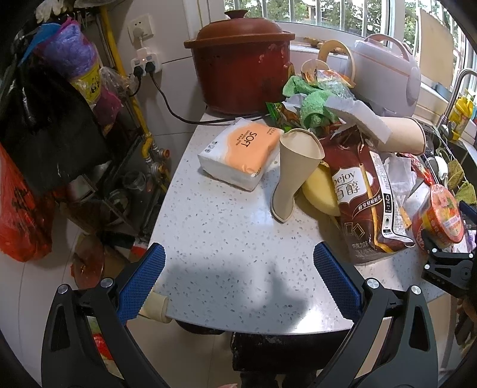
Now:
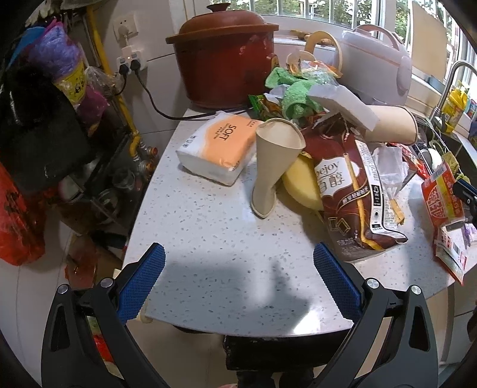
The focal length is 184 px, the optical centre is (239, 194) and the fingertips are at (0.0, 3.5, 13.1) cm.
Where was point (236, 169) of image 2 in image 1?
[257, 176]
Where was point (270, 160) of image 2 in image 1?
[293, 169]
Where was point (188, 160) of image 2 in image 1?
[210, 165]
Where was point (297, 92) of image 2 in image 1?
[314, 102]
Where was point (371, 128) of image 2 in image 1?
[384, 141]
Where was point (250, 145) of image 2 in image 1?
[270, 152]
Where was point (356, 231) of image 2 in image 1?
[369, 235]
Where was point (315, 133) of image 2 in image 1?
[333, 144]
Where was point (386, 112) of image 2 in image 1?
[397, 125]
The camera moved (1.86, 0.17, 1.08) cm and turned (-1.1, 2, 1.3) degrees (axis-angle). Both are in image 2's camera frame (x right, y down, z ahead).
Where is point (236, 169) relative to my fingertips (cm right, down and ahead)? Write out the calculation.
Match in image 1: (257, 176)
Lens distortion: small
Corrected for the turn = (257, 176) rotated by (1.1, -2, -1.3) degrees = (250, 172)
Parallax in x = 250 − 236 = 14 px
Pixels from centre = 250 − 239 = 11 px
Depth = (focal length × move right − pixels from centre × move ahead) ÷ parallax = (184 × 1.86 − 11 × 1.08) ÷ 14 = (342.24 − 11.88) ÷ 14 = 330.36 ÷ 14 = 23.6 cm
Right of the camera ≈ -0.5 cm
Down from the camera ≈ -3.1 cm
From the fingertips = (right, down, depth) − fingertips = (-0.5, -3.1, 23.6) − (0.0, 3.5, 13.1) = (-0.5, -6.6, 10.5) cm
Would closing now pinch that exact spot? no
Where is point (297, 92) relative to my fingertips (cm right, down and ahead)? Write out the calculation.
Match in image 1: (314, 102)
Lens distortion: too large to triangulate
Depth ≈ 22.8 cm
Right of the camera ≈ 8.4 cm
Down from the camera ≈ -14.7 cm
From the fingertips = (right, down, depth) − fingertips = (8.4, -14.7, 22.8) − (0.0, 3.5, 13.1) = (8.4, -18.2, 9.7) cm
Would closing now pinch that exact spot? no
